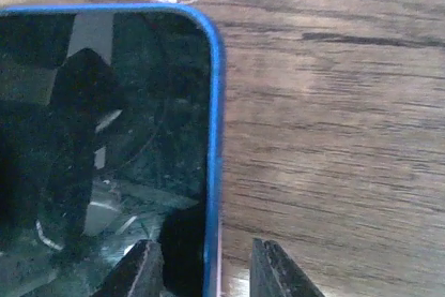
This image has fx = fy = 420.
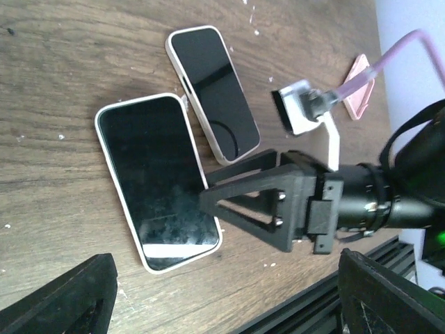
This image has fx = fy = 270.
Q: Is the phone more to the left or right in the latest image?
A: Left.
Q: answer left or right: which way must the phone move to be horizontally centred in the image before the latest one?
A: Right.
